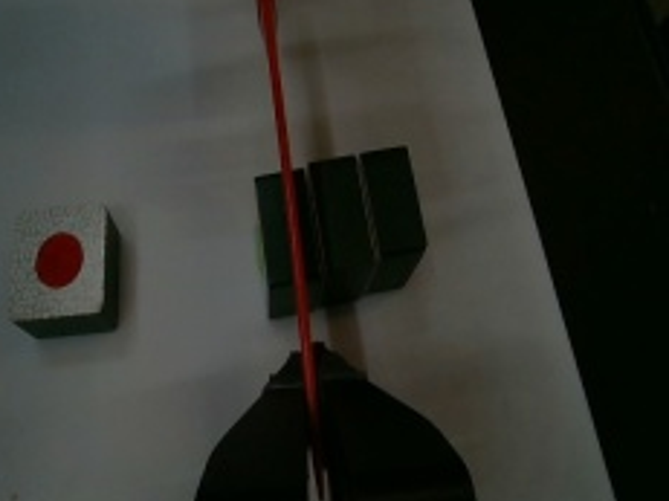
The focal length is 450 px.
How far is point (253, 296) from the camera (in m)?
0.188
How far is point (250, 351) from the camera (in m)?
0.181
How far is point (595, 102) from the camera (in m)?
0.212
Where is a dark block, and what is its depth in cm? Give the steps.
Location: (398, 221)
Edges: (373, 220), (422, 217)
Size in the image = √((422 − 373)² + (220 − 217)²) = 49 px
Actual size ≈ 1.7 cm
Distance from the camera = focal length × actual size ÷ size in the image = 450 × 1.7 ÷ 49 = 15.6 cm
